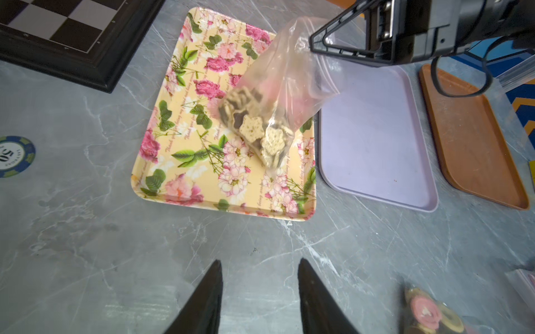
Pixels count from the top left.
I want to know how far the ziploc bag seen at (284, 86) is from the camera. (in cm) Answer: It's 21.2 centimetres away.
What side-to-side motion aligns the claw with the cookies seen at (254, 127)? (in cm) Answer: Roughly 0.9 centimetres left.
How far above or below the gripper's pointing line does the cookies seen at (254, 127) sit in the in-hand camera? (in cm) Answer: 2.3 centimetres up in the wrist view.
Moving forward 29 centimetres along where it's aimed, does the hand stay short of the cookies seen at (254, 127)? Yes or no? Answer: no
Give me the fingertip distance to the floral tray seen at (162, 162). (in cm) Answer: Around 17.4 centimetres to the floral tray seen at (162, 162).
For pointing straight at the ziploc bag seen at (284, 86), is the needed shift up or down in the camera frame? Answer: Needs to go up.
Please say if the ziploc bag seen at (284, 86) is on the left or right of the tool. Answer: Easy: right.
